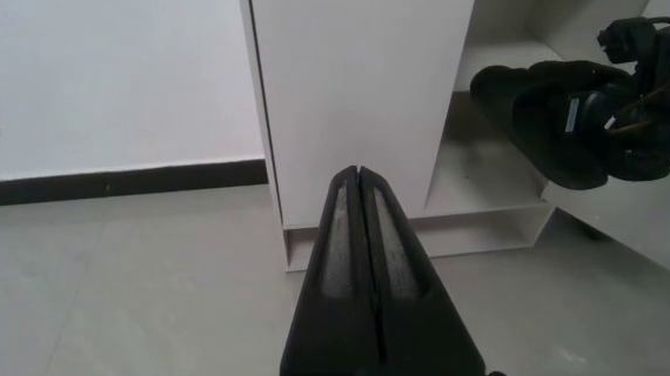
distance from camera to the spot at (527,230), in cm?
82.1
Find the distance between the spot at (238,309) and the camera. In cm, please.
71.5
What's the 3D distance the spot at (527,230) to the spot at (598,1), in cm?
44.5
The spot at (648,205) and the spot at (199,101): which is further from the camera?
spot at (199,101)
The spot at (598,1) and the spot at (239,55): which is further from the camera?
spot at (239,55)
